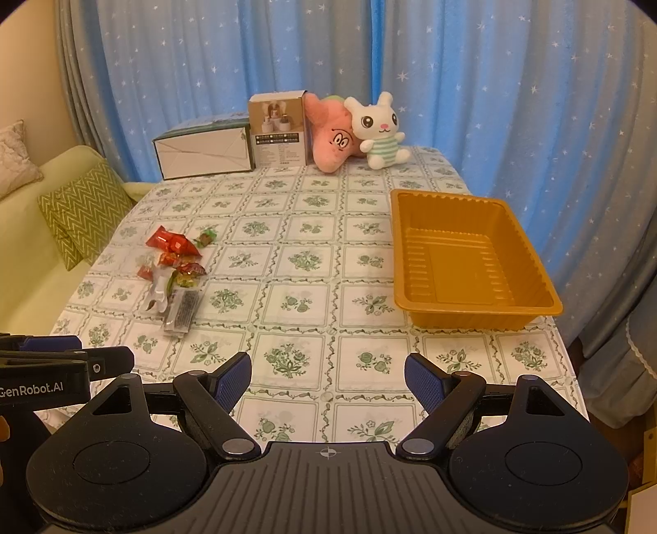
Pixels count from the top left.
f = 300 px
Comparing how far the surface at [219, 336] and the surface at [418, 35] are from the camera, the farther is the surface at [418, 35].
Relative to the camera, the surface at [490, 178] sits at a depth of 35.3 inches.
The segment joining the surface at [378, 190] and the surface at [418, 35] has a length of 19.7 inches.
